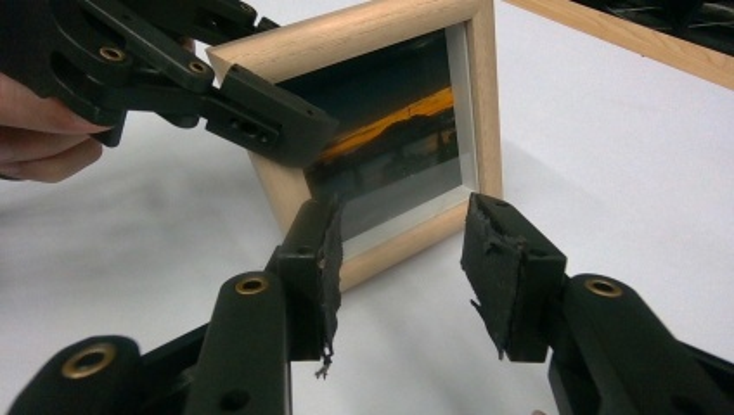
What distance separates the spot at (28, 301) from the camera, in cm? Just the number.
20.3

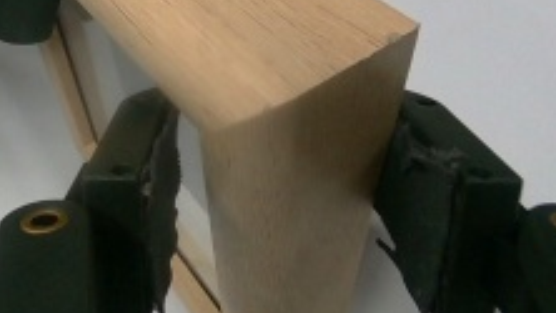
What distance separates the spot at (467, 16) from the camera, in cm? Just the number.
24.8

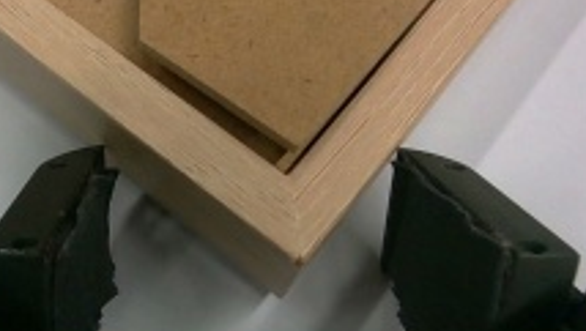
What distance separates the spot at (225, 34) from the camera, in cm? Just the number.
10.3

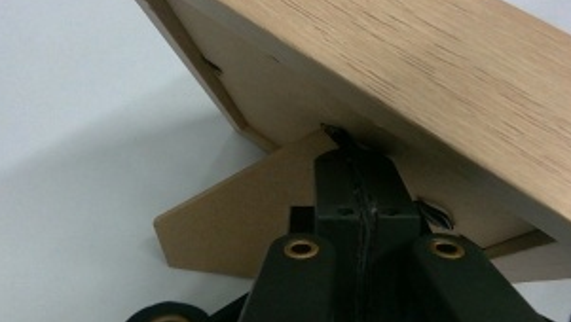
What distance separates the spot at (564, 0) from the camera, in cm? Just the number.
30.4

